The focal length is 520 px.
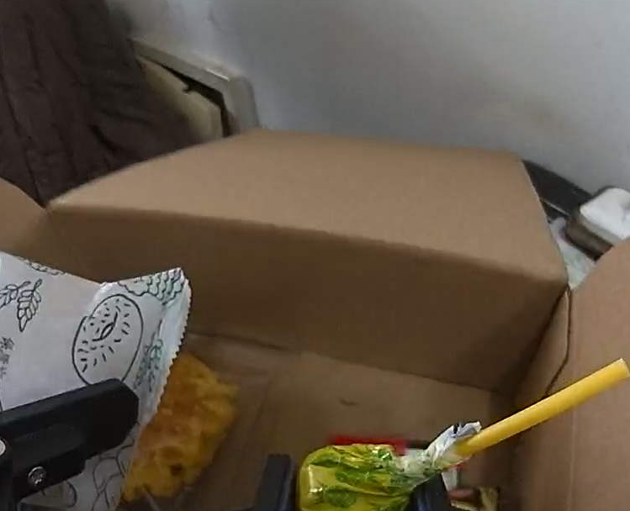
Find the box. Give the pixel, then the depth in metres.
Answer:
(313, 230), 0.194 metres

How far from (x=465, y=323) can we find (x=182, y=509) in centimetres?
14.3

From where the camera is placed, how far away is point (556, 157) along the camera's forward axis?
36.7 centimetres

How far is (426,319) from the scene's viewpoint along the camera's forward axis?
0.206 meters

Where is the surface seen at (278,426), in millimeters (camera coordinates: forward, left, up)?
(225, 17, -77)

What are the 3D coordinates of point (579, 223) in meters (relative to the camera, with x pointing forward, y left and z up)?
(0.291, -0.162, 0.024)

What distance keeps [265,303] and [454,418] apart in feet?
0.330

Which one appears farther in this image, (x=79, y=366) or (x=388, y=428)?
(x=388, y=428)

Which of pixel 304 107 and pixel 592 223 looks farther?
pixel 304 107

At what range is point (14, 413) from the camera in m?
0.093

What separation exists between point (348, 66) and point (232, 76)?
246 millimetres

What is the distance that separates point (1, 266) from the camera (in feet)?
0.399

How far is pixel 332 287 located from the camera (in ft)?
0.686

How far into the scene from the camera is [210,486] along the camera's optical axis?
204 mm

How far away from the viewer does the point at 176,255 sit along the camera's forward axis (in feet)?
0.731

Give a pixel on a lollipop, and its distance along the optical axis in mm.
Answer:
(355,491), 94 mm

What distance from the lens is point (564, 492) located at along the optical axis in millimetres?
122

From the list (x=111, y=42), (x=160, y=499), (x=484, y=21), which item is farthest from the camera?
(x=111, y=42)

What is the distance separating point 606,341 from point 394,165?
0.643ft
